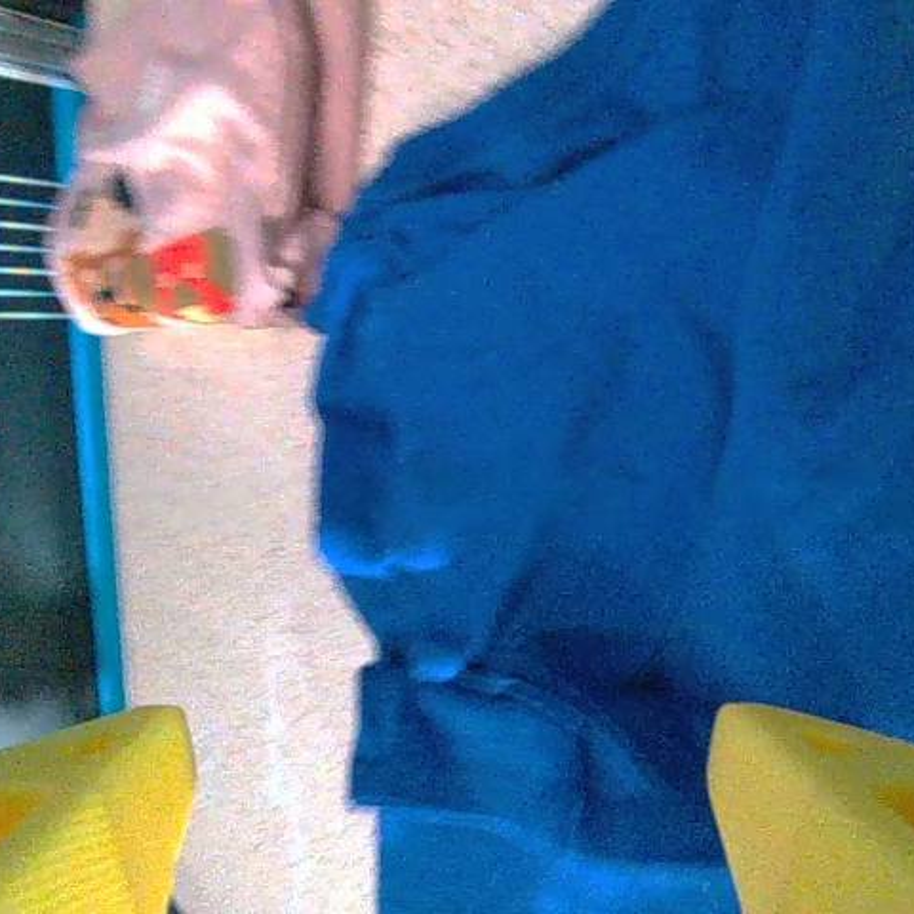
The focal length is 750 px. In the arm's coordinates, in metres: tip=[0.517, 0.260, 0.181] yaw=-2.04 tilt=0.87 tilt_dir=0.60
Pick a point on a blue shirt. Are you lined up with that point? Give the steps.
Blue shirt: pixel (684, 381)
Spot straight below the gripper: (841, 568)
Gap right in the picture ~ -0.046 m
Gap up in the picture ~ 0.048 m
Picture right, in the arm's axes = (cos(yaw), sin(yaw)) = (cos(-2.04), sin(-2.04)) = (-0.452, -0.892)
Picture up, in the arm's axes = (-sin(yaw), cos(yaw)) = (0.892, -0.452)
Move = gap right * picture right + gap up * picture up = -0.046 * (-0.452, -0.892) + 0.048 * (0.892, -0.452) = (0.064, 0.019) m
New position = tip + move = (0.517, 0.260) + (0.064, 0.019) = (0.581, 0.279) m
Distance to move = sqrt(0.064**2 + 0.019**2) = 0.067 m
Lined up (within 0.02 m)? 0.067 >= 0.02, so no
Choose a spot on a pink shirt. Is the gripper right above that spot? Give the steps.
Pink shirt: pixel (198, 162)
Spot straight below the gripper: (841, 568)
Gap right in the picture ~ -0.277 m
Gap up in the picture ~ 0.159 m
Picture right, in the arm's axes = (cos(yaw), sin(yaw)) = (cos(-2.04), sin(-2.04)) = (-0.452, -0.892)
Picture up, in the arm's axes = (-sin(yaw), cos(yaw)) = (0.892, -0.452)
Move = gap right * picture right + gap up * picture up = -0.277 * (-0.452, -0.892) + 0.159 * (0.892, -0.452) = (0.267, 0.175) m
New position = tip + move = (0.517, 0.260) + (0.267, 0.175) = (0.784, 0.435) m
Distance to move = sqrt(0.267**2 + 0.175**2) = 0.319 m
Lined up (within 0.02 m)? 0.319 >= 0.02, so no
